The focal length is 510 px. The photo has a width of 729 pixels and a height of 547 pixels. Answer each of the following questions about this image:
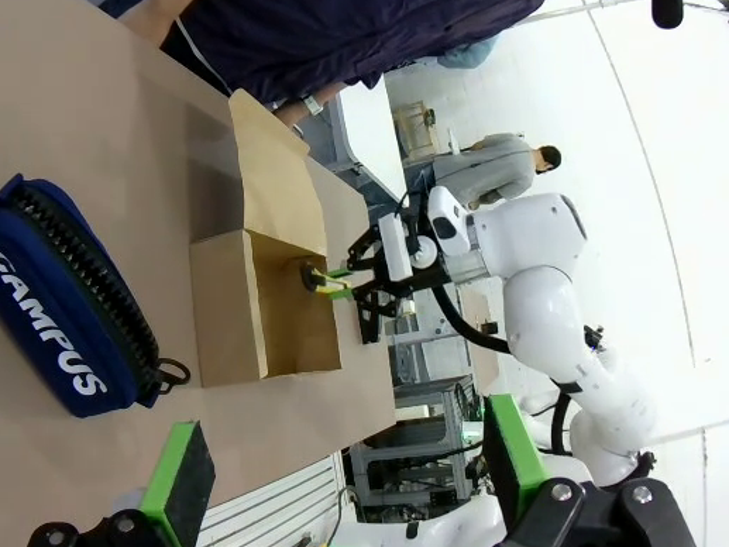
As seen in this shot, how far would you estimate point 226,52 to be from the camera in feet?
2.483

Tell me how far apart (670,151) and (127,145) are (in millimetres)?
4449

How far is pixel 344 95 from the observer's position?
134.5 cm

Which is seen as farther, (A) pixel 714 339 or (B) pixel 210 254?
(A) pixel 714 339

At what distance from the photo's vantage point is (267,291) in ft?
2.570

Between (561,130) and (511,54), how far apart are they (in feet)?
2.932

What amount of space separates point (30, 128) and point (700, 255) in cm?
450.4

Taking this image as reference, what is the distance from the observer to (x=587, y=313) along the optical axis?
4.020m

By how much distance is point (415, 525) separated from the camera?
3.302ft

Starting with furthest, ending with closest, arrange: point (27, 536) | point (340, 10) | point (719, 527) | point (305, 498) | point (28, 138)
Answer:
1. point (719, 527)
2. point (305, 498)
3. point (340, 10)
4. point (28, 138)
5. point (27, 536)

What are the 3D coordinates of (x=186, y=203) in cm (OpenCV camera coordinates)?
(-22.8, -9.0, 62.6)

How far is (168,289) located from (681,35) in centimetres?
497.0

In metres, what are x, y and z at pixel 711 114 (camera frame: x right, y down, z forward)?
(3.060, -1.377, 3.604)

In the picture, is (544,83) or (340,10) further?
(544,83)

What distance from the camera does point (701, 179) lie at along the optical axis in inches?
143.61

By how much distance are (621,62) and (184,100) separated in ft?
14.835

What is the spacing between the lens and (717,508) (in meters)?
3.322

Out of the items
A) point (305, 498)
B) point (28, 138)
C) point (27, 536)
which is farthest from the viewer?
point (305, 498)

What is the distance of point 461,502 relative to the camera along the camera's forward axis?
2483mm

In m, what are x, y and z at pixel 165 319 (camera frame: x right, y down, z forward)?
(-0.226, 0.052, 0.550)

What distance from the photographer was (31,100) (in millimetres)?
405

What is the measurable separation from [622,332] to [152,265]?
4.143m

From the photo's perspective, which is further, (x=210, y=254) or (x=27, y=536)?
(x=210, y=254)
